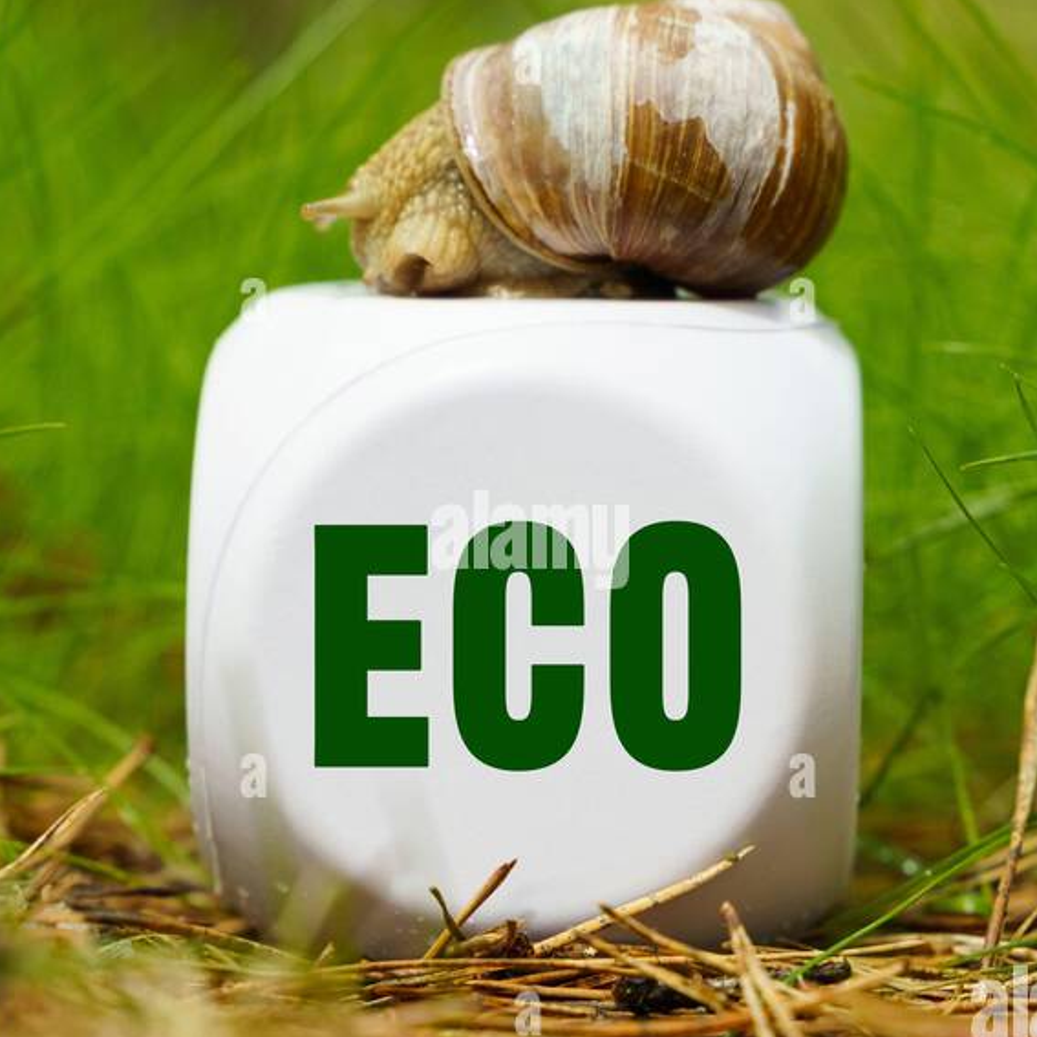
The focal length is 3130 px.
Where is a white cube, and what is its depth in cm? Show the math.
Position in the image: (533, 622)
Edges: (187, 642), (856, 580)
Size in pixels = sqrt((856 - 187)^2 + (642 - 580)^2) = 672 px
Physical size ≈ 5.0 cm
Depth = focal length * physical size / size in pixels = 3130 * 5.0 / 672 = 23.3 cm
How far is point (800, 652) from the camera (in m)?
0.232
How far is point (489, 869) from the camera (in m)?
0.233
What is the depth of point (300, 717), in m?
0.232
